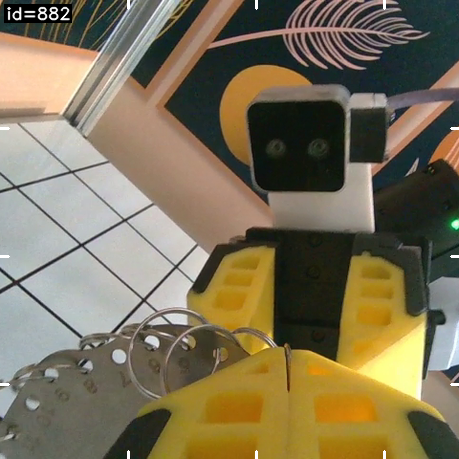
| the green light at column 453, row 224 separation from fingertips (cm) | 18 |
